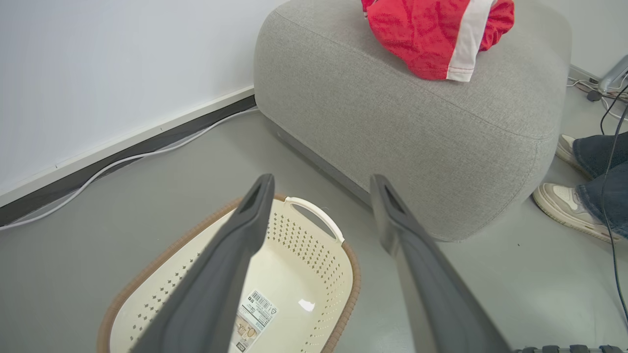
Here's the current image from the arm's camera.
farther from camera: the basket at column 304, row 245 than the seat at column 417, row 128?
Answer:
yes
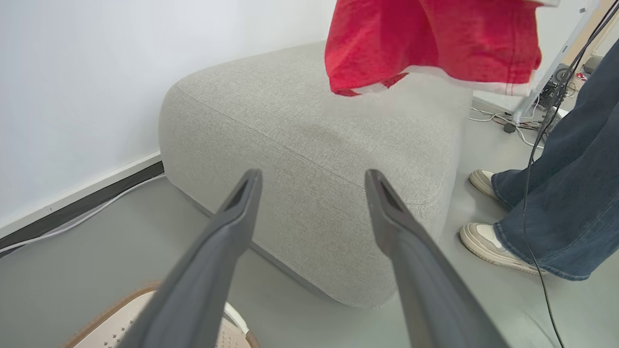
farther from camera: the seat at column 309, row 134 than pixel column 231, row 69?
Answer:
no
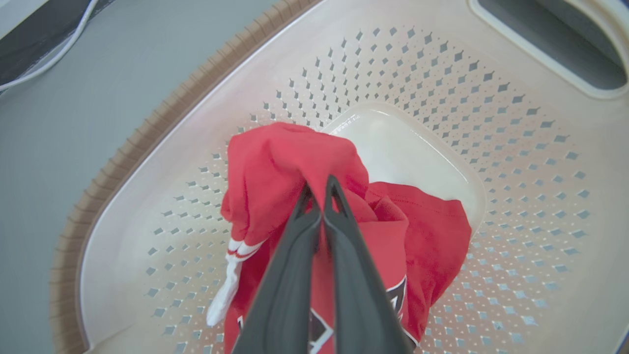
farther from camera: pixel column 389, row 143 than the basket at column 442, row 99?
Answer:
yes
